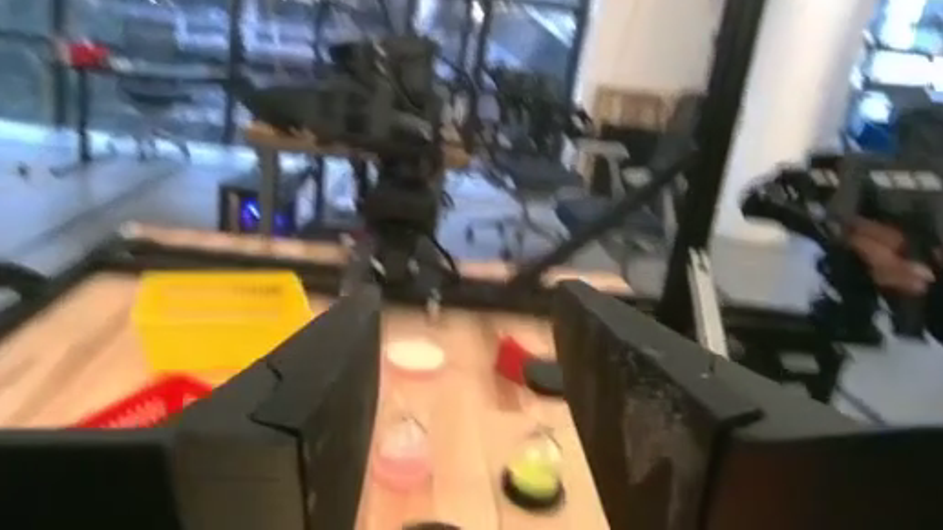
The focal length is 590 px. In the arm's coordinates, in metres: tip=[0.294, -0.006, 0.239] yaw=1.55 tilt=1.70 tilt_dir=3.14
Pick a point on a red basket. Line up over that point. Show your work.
Red basket: pixel (174, 392)
Where the gripper would land: below the image
Error right in the image ≈ -0.167 m
Error up in the image ≈ 0.282 m
Image right, in the arm's axes = (cos(yaw), sin(yaw)) = (cos(1.55), sin(1.55)) = (0.021, 1.000)
Image up, in the arm's axes = (-sin(yaw), cos(yaw)) = (-1.000, 0.021)
Move = error right × image right + error up × image up = -0.167 × (0.021, 1.000) + 0.282 × (-1.000, 0.021) = (-0.286, -0.161) m
Target = tip + move = (0.294, -0.006) + (-0.286, -0.161) = (0.008, -0.167) m
Length of the move = √((-0.286)² + (-0.161)²) = 0.328 m
Lined up already (within 0.02 m)? 0.328 ≥ 0.02, so no
